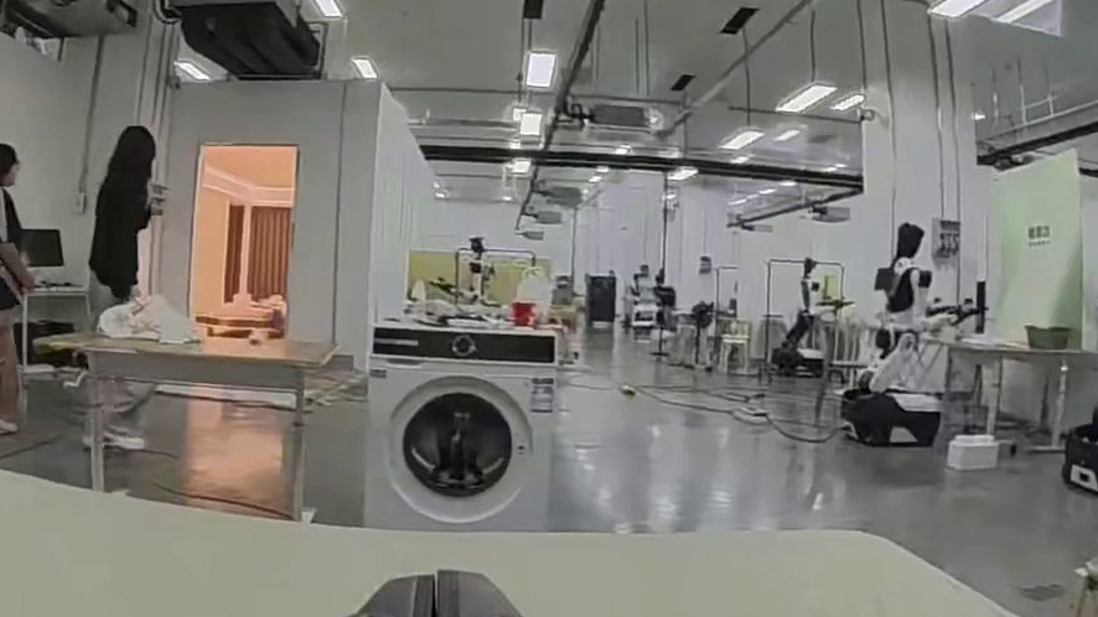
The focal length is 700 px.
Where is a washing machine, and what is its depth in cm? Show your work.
Location: (464, 404)
Opposite edges: (370, 425), (548, 430)
Apparent size = sqrt((548 - 370)^2 + (430 - 425)^2) = 178 px
Physical size ≈ 57.2 cm
Depth = focal length * physical size / apparent size = 700 * 57.2 / 178 = 224.9 cm
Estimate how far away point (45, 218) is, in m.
6.339
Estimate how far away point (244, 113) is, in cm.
736.0
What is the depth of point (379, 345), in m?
2.232
